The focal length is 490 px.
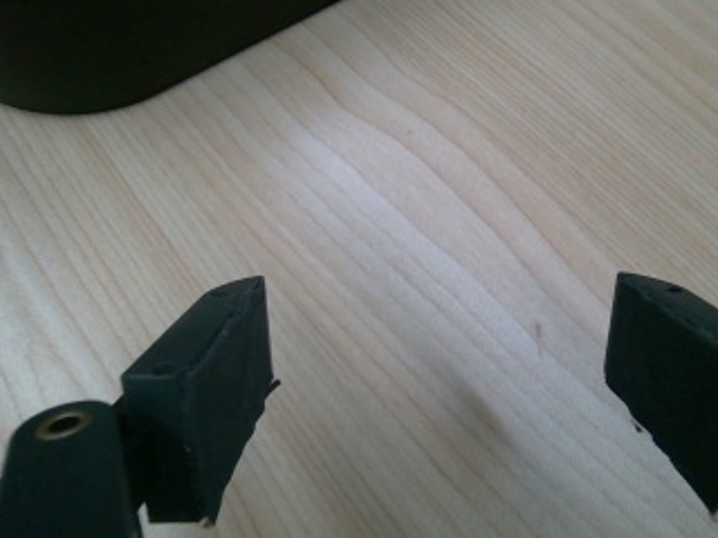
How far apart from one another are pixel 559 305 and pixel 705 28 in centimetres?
15.8

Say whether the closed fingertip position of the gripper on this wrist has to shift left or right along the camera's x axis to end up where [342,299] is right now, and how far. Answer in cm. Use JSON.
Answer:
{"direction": "left", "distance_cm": 2.2}

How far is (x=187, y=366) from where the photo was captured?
0.066 metres

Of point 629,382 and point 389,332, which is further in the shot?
point 389,332

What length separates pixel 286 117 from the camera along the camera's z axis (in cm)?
16.0

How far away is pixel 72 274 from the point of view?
0.441 feet

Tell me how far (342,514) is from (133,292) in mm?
78

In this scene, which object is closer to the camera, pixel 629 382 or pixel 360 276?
pixel 629 382

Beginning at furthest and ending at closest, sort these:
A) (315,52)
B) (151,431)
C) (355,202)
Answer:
(315,52) > (355,202) > (151,431)

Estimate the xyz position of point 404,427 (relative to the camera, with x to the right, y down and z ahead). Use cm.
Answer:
(1.2, 4.1, 12.4)

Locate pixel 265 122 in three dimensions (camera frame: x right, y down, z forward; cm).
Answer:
(-2.9, -4.7, 15.9)

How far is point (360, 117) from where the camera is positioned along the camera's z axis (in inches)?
6.40

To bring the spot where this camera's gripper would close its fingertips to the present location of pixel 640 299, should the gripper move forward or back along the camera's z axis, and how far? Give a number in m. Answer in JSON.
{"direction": "back", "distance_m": 0.030}

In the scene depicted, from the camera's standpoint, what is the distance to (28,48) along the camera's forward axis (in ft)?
0.433

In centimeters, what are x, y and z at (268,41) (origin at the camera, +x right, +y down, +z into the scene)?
(-3.1, -8.0, 17.3)

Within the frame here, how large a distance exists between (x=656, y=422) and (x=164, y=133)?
0.149 meters

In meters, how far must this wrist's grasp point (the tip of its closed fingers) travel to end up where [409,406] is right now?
0.033

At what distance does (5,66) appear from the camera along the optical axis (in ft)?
0.449

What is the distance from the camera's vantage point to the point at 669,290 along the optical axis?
82mm

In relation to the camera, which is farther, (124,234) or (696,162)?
(696,162)

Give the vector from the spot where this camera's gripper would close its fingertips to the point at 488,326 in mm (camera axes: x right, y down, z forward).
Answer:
(19, 10, 25)

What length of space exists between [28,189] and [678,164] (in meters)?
0.209

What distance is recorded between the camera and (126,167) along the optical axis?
0.149m

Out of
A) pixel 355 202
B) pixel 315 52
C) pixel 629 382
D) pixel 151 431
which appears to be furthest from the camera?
pixel 315 52

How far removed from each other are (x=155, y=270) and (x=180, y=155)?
37mm

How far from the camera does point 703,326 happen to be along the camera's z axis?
0.226 ft
